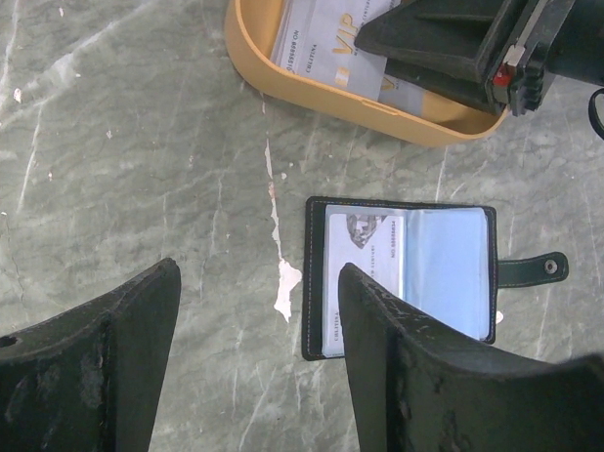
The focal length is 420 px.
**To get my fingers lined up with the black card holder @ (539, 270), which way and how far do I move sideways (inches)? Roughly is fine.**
It's 9in to the right.

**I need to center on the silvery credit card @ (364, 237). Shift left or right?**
Easy: right.

